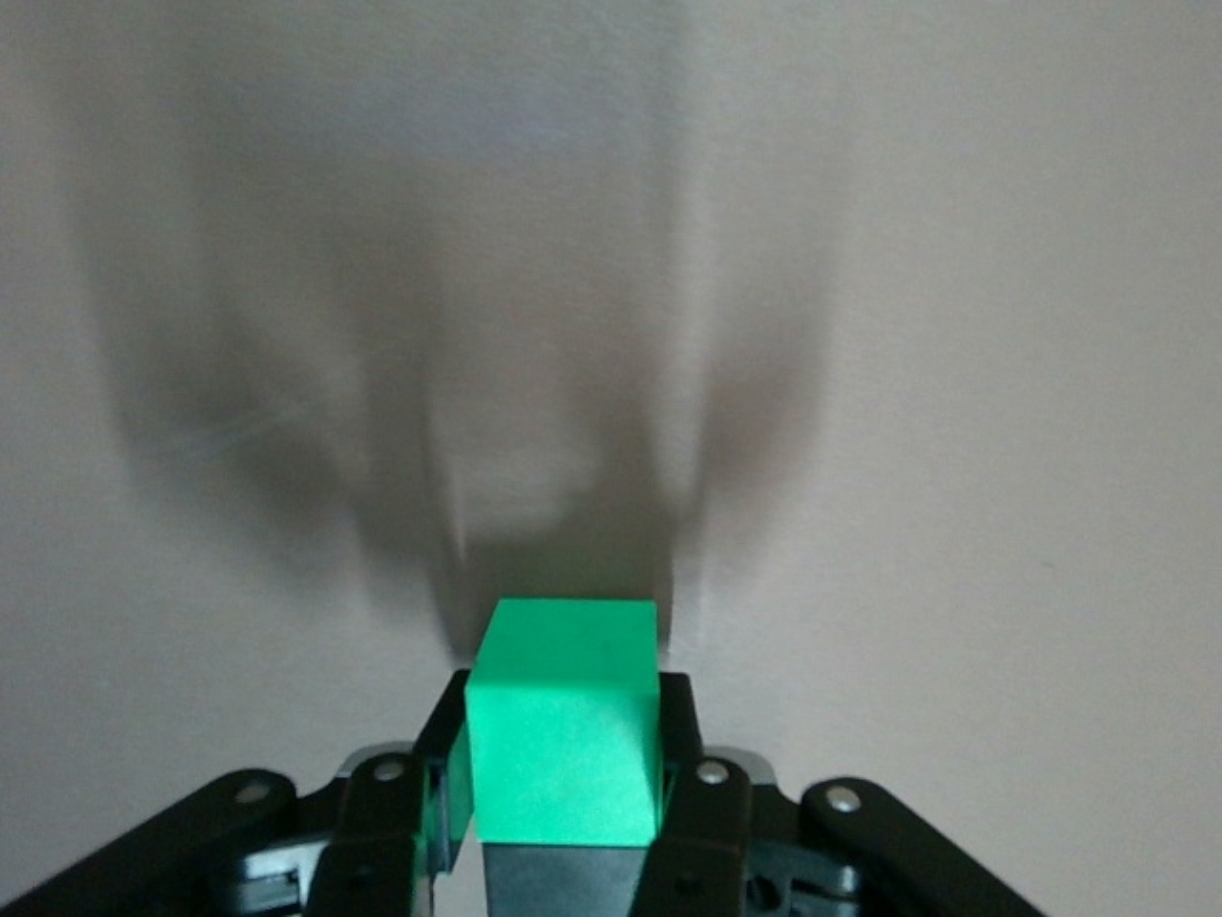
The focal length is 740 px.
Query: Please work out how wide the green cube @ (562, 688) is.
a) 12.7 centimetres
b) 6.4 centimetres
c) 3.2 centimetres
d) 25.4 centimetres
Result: c
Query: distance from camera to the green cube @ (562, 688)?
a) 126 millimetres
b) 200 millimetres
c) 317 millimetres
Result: a
